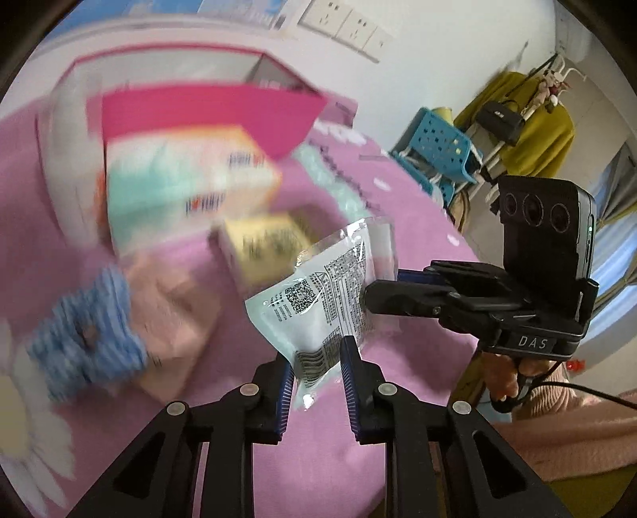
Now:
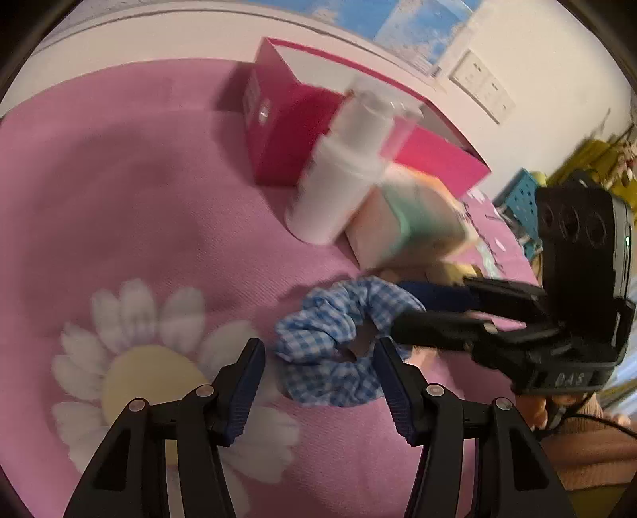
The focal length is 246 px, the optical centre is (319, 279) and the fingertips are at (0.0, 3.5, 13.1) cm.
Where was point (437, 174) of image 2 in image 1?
[244, 123]
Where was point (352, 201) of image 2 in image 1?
[80, 200]
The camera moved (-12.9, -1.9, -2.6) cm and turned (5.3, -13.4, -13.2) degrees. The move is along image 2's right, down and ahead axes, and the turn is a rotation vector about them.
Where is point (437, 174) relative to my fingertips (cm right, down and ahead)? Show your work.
In image 1: (244, 123)
Lens distortion: too large to triangulate
Depth by eye ≈ 23.4 cm
Right of the camera ≈ 13.2 cm
Down from the camera ≈ -11.8 cm
Offset = (right, down, depth) − fingertips = (13.2, -11.8, 23.4) − (0.0, 3.5, 13.1) = (13.2, -15.3, 10.3) cm
Between the fingers? no
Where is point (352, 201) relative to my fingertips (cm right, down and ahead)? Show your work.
In image 1: (80, 200)
Lens distortion: too large to triangulate
Depth by eye ≈ 14.6 cm
Right of the camera ≈ 2.1 cm
Down from the camera ≈ -4.8 cm
Offset = (right, down, depth) − fingertips = (2.1, -4.8, 14.6) − (0.0, 3.5, 13.1) = (2.1, -8.3, 1.5) cm
Between the fingers? no
